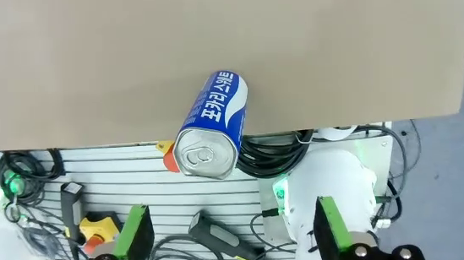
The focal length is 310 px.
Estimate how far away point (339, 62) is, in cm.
29.6
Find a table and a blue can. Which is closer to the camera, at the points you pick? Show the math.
Table: pixel (193, 3), depth ≈ 29.2 cm
Blue can: pixel (213, 124), depth ≈ 22.3 cm
Compare the depths: 22.3 < 29.2
Closer to the camera: blue can
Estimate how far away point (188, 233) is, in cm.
55.9
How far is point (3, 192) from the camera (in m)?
0.588
